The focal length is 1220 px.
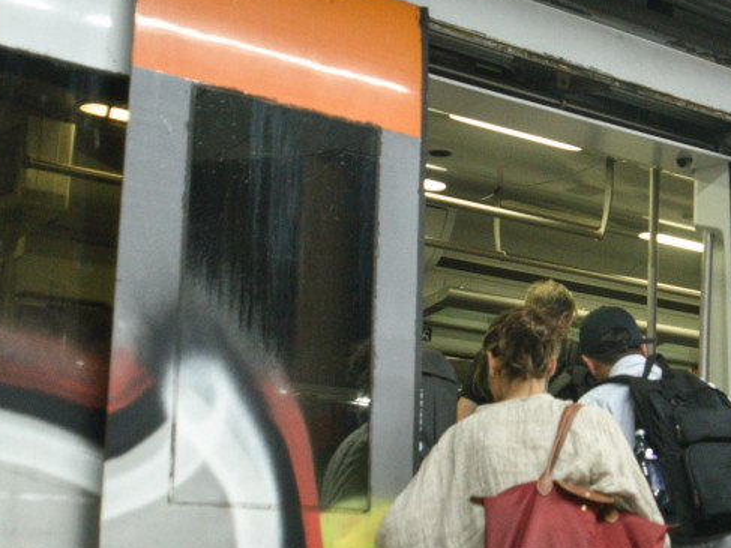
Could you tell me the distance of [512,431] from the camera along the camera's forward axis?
2.81 meters

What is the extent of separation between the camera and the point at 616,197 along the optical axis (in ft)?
21.4

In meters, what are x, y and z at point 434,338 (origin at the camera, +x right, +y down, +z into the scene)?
(0.41, 0.39, 7.20)

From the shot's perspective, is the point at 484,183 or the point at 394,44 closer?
the point at 394,44

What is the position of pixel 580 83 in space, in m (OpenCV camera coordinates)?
(0.64, -0.56, 3.64)

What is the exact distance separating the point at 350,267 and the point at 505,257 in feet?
11.0

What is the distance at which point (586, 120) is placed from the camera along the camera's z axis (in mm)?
3711

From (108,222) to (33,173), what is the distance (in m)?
0.19

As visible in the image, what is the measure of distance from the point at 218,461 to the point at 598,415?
908 mm

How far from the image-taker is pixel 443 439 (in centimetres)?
288

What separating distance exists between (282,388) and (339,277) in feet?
1.07

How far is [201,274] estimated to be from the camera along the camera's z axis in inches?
109

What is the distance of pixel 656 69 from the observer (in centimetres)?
383

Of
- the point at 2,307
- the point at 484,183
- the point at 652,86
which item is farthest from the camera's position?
the point at 484,183

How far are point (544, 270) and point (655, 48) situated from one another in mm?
3276

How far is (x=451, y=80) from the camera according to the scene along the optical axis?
3.48 metres

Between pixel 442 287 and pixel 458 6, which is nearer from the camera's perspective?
pixel 458 6

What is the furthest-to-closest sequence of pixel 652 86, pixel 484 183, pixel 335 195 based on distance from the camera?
pixel 484 183, pixel 652 86, pixel 335 195

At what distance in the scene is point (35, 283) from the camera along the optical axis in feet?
8.57

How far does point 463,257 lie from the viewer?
22.3ft

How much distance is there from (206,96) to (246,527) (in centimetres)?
99

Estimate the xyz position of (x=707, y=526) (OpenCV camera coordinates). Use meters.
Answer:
(0.94, 0.69, 3.25)

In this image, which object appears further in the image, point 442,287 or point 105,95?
point 442,287
